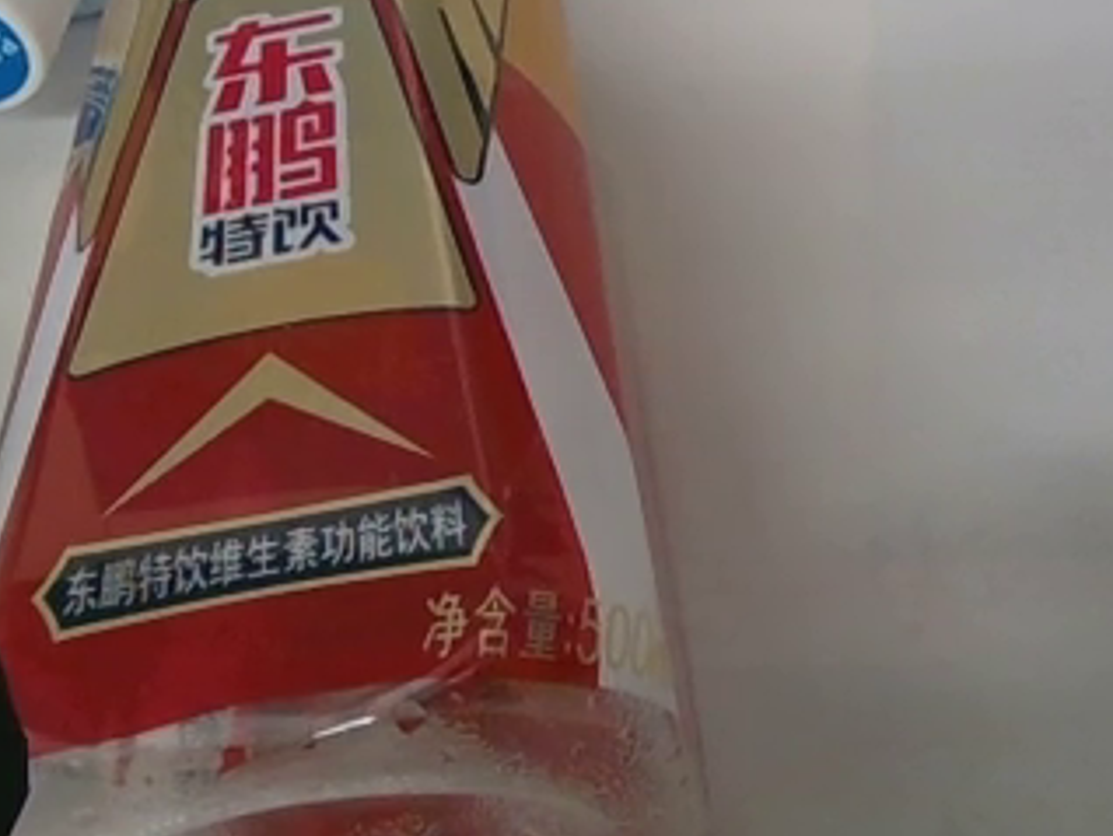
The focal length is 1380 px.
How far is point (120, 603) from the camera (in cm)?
11.2
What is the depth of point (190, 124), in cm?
14.7
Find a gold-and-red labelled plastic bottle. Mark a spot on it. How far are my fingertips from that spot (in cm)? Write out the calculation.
Where the fingertips would meet: pixel (684, 725), depth ≈ 9.4 cm
Gold-and-red labelled plastic bottle: pixel (316, 568), depth ≈ 11.2 cm
Ahead = object depth − fingertip depth = 11.2 − 9.4 = 1.8 cm
Right of the fingertips ≈ -3.0 cm
Down from the fingertips ≈ -0.6 cm
Total distance = √(ahead² + right² + down²) = √(1.8² + (-3.0)² + (-0.6)²) = 3.5 cm
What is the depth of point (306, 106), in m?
0.146
